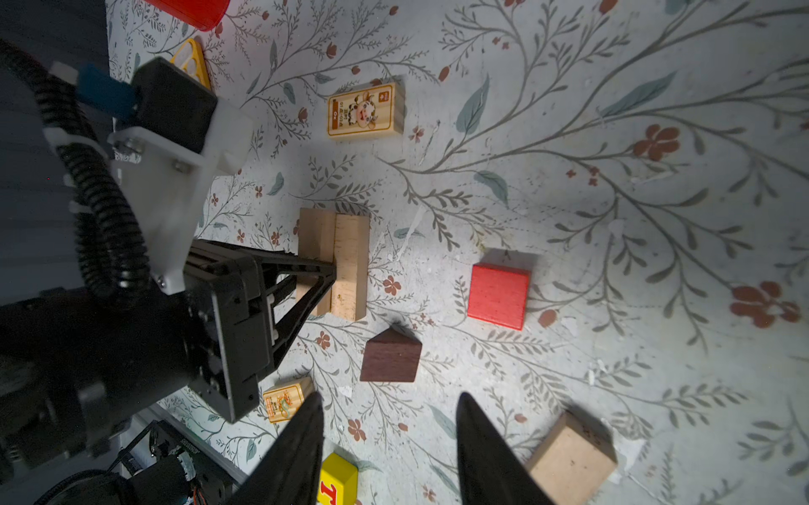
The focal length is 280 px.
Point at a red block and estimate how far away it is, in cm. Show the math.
Pixel: (498, 291)
Endpoints: (493, 323), (502, 266)
Span in the image = sqrt((502 - 493)^2 + (323 - 266)^2) = 58 px
Real span: about 3.1 cm
Depth = focal length * real span / span in the image = 280 * 3.1 / 58 = 15.0 cm
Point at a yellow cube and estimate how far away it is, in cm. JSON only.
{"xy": [338, 472], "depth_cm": 23.4}
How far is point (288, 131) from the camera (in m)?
0.260
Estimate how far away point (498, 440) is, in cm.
7.2
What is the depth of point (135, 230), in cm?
10.1
